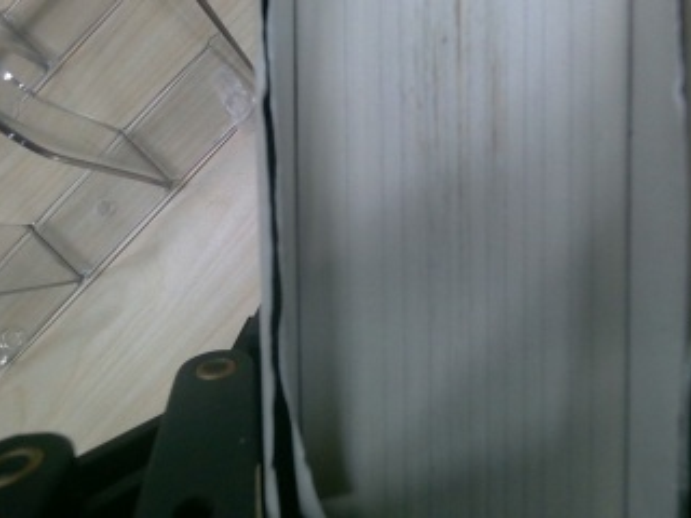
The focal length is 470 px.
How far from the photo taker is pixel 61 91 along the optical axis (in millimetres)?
284

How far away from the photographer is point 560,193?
6.0cm

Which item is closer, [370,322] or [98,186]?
[370,322]

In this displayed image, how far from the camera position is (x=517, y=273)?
0.202 feet

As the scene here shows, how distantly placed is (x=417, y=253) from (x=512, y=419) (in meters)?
0.026

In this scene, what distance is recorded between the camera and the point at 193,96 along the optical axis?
0.921 feet

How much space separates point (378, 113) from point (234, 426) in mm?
47

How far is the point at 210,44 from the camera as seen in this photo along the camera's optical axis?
10.98 inches

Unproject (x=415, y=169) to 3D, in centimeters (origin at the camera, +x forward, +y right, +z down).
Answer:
(6.3, 1.0, -1.2)

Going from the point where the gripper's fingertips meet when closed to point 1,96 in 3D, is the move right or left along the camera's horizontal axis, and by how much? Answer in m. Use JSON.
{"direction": "left", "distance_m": 0.145}

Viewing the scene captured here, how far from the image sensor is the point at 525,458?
0.063 meters

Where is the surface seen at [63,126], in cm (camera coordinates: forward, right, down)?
(21.0, -12.3, -5.8)

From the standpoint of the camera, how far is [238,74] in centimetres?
27.9

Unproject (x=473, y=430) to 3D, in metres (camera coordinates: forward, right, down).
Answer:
(0.064, 0.018, 0.024)

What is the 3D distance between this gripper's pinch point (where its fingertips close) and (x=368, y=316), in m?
0.049

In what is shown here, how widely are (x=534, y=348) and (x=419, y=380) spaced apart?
0.63 inches

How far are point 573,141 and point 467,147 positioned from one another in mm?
14

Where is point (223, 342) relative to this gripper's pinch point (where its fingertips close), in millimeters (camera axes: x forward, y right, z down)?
(179, -90, 44)

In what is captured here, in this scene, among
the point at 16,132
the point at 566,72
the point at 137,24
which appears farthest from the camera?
the point at 137,24

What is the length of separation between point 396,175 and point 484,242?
0.049 feet

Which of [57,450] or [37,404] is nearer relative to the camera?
[57,450]

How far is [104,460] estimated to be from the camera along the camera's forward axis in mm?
66

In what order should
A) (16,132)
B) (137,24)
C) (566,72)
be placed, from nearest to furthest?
(566,72), (16,132), (137,24)

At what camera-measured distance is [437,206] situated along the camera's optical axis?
0.063 metres

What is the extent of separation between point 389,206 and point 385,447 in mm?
34

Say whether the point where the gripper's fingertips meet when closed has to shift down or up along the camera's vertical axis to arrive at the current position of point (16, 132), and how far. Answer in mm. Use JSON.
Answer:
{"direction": "up", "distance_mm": 51}

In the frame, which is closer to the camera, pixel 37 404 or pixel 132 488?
pixel 132 488
